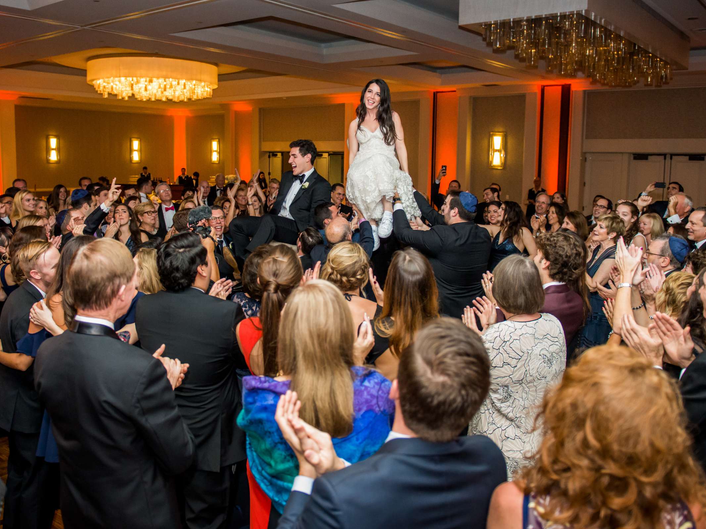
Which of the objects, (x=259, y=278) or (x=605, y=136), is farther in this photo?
(x=605, y=136)

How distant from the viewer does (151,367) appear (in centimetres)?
184

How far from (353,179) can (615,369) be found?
3058mm

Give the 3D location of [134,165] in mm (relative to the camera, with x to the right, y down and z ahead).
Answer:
(-7102, -3233, 20007)

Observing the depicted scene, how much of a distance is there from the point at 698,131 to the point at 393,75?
5864mm

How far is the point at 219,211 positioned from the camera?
501 centimetres

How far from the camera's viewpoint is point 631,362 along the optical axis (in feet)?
4.18

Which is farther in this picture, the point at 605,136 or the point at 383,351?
the point at 605,136

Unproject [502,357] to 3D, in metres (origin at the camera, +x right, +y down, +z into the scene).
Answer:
(0.58, 0.36, 2.40)

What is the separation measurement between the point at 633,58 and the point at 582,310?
5.87m

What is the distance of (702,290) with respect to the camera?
212 centimetres

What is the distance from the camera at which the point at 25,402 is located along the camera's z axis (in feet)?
9.09

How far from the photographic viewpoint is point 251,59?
975 centimetres

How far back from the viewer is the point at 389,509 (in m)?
1.30

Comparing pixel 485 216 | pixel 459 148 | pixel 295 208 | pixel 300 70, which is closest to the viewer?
pixel 295 208

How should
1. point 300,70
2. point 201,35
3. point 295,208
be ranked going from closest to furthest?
1. point 295,208
2. point 201,35
3. point 300,70

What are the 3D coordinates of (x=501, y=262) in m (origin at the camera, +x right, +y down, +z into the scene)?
(0.63, -0.01, 2.64)

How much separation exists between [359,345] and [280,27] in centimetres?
779

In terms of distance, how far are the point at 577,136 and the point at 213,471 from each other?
38.9 feet

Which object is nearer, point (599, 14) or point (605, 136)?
point (599, 14)

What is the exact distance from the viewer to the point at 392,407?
1.82m

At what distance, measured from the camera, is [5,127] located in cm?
1554

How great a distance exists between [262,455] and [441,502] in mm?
701
